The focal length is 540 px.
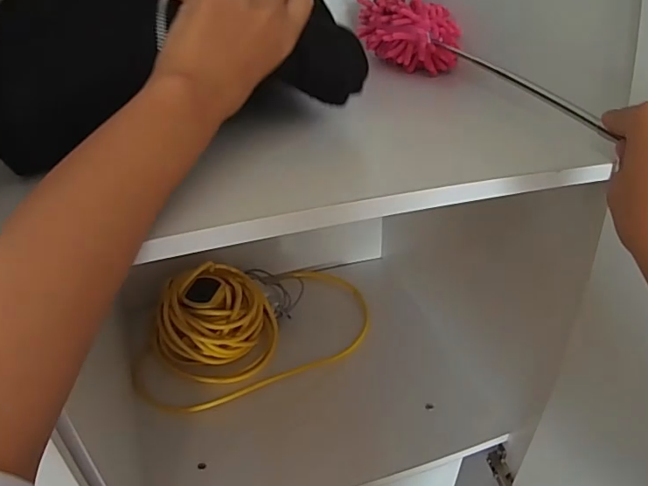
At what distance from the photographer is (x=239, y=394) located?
23.06 inches

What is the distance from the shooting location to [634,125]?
0.211m

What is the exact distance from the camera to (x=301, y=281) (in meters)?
0.718

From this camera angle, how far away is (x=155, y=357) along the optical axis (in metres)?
0.620

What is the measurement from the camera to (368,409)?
56.1 cm

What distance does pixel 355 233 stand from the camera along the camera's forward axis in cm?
80.9

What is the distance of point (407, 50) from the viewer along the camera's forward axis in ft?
1.621

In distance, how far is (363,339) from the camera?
26.11 inches
